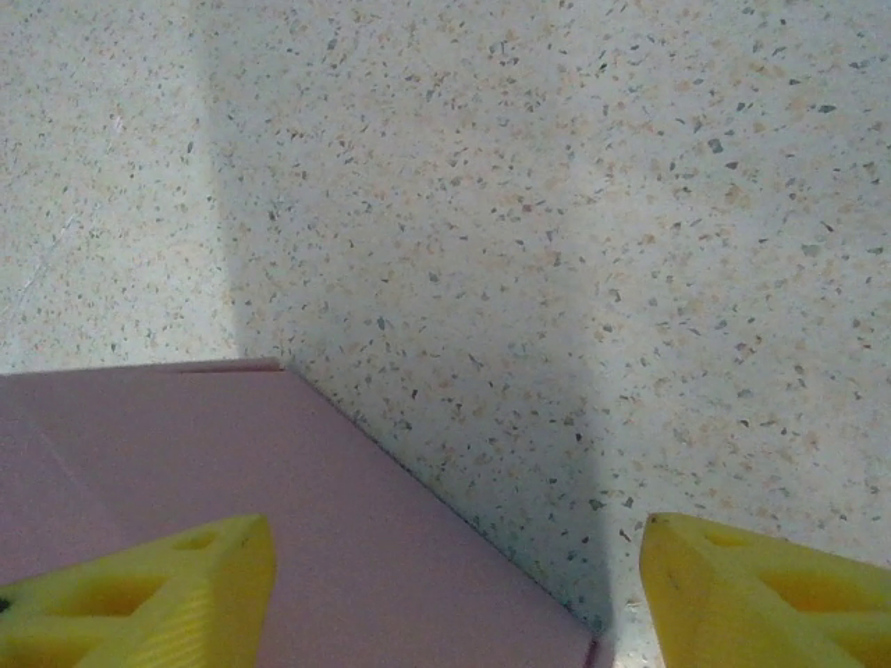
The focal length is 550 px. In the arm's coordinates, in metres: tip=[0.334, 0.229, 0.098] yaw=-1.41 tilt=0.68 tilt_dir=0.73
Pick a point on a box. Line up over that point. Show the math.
Box: pixel (210, 487)
Going straight down, the gripper lands at: (565, 472)
Gap right in the image ≈ -0.068 m
Gap up in the image ≈ 0.003 m
Image right, in the arm's axes = (cos(yaw), sin(yaw)) = (cos(-1.41), sin(-1.41)) = (0.160, -0.987)
Image up, in the arm's axes = (-sin(yaw), cos(yaw)) = (0.987, 0.160)
Move = gap right · image right + gap up · image up = -0.068 · (0.160, -0.987) + 0.003 · (0.987, 0.160) = (-0.008, 0.068) m
Goal = tip + move = (0.334, 0.229) + (-0.008, 0.068) = (0.326, 0.297) m
Distance to move = √((-0.008)² + 0.068²) = 0.068 m
Lined up before the move (within 0.02 m)? 0.068 ≥ 0.02, so no
